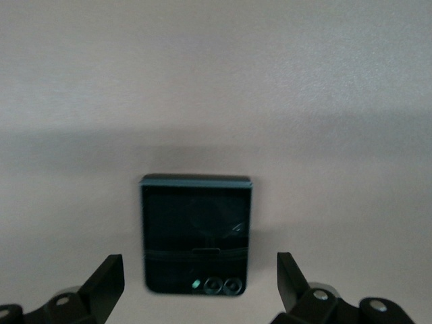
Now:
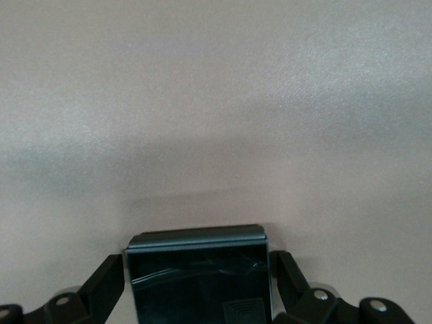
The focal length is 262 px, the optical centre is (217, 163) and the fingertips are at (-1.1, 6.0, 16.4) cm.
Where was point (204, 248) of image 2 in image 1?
[202, 186]
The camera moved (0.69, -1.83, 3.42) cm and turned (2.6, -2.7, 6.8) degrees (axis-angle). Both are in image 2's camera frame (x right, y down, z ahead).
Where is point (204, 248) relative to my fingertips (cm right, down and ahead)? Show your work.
Match in image 1: (202, 186)
Lens distortion: small
Corrected for the turn = (202, 186) rotated by (-2.6, 2.7, -6.8) degrees = (218, 199)
Shift in y = 199 - 248 = -49 px
Pixels from centre = 199 - 163 = 36 px
Depth = (focal length * move down - pixels from centre * move ahead) / shift = (262 * (-1.83) - 36 * 3.42) / (-49) = (-479.46 - 123.12) / (-49) = -602.58 / (-49) = 12.3 cm
Right of the camera = (x - centre x) * depth / focal length = (204 - 217) * 12.3 / 262 = -0.6 cm
Down from the camera = (y - centre y) * depth / focal length = (248 - 163) * 12.3 / 262 = 4.0 cm
Offset = (right, down, depth) - fingertips = (-0.6, 4.0, 12.3) - (-1.1, 6.0, 16.4) = (0.5, -2.0, -4.1) cm
Between the fingers? no
